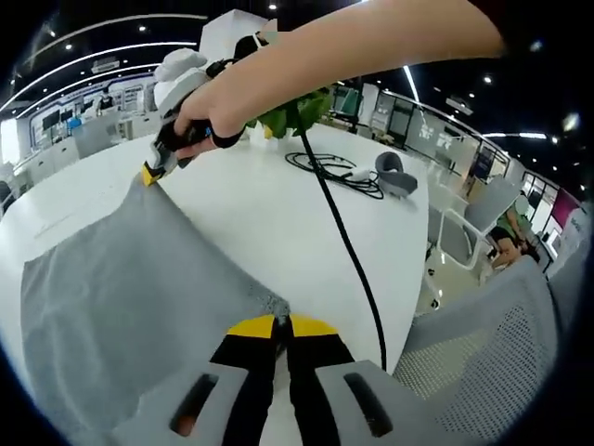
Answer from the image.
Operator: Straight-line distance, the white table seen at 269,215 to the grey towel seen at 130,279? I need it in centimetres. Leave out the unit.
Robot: 23.5
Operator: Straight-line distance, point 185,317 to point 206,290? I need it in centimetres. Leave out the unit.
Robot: 3.6
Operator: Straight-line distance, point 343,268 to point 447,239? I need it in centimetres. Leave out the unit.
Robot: 110.3
